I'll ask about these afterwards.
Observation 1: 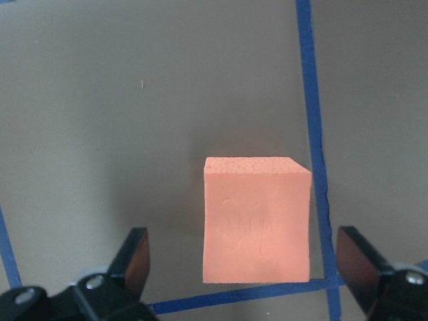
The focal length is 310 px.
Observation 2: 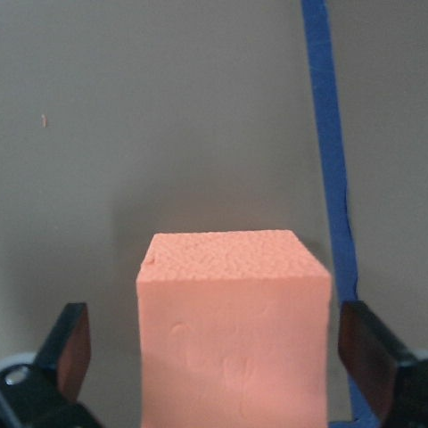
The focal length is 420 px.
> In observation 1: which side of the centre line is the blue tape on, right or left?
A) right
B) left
B
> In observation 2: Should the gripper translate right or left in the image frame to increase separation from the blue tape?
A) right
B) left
B
